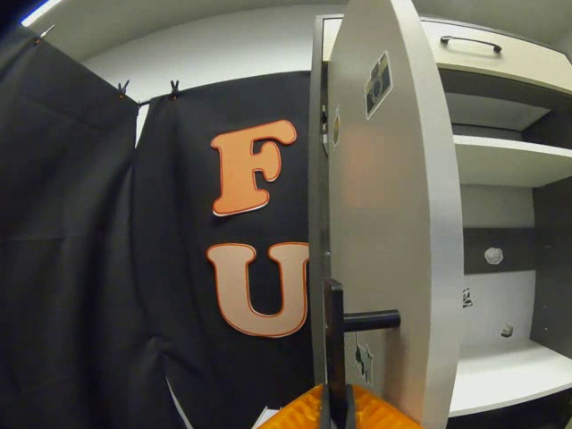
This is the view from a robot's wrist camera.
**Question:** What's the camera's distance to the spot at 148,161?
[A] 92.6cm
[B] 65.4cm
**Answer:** A

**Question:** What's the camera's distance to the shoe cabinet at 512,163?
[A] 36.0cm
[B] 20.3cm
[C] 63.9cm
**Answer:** A

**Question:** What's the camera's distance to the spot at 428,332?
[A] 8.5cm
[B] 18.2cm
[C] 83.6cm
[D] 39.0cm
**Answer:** A

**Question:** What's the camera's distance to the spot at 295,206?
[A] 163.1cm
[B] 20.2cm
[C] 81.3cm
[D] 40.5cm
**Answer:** C

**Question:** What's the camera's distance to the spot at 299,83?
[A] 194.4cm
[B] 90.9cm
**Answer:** B

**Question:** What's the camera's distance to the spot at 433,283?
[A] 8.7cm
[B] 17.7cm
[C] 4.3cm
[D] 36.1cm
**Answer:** A

